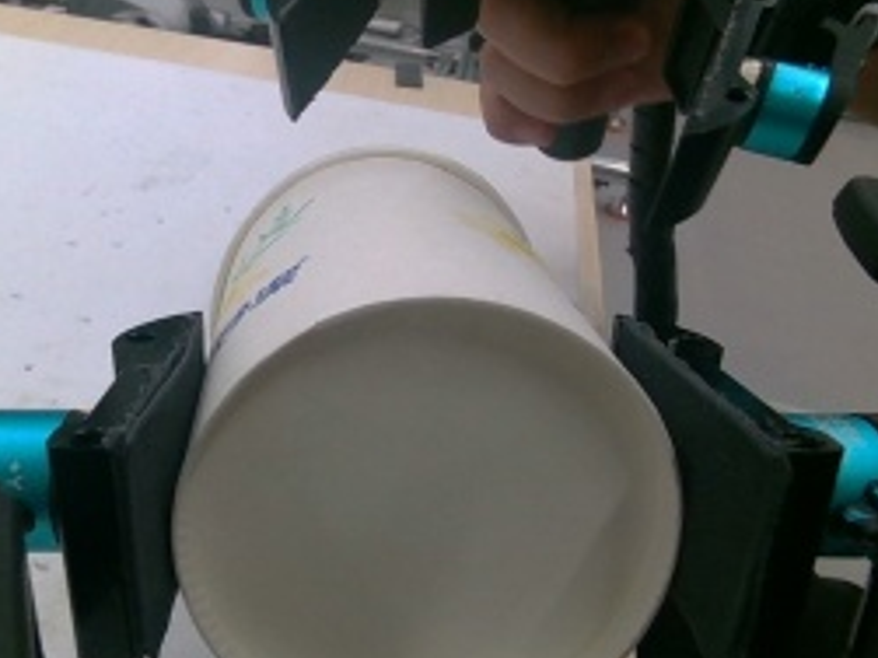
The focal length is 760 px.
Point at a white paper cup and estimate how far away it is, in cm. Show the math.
Location: (428, 502)
Opposite edges: (194, 612), (588, 327)
Apparent size = √((588 - 194)² + (612 - 327)²) = 486 px
Physical size ≈ 5.0 cm
Distance from the camera = focal length · physical size / apparent size = 760 · 5.0 / 486 = 7.8 cm
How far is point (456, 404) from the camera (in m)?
0.074
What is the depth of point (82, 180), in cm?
37.7
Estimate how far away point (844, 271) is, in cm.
154.9
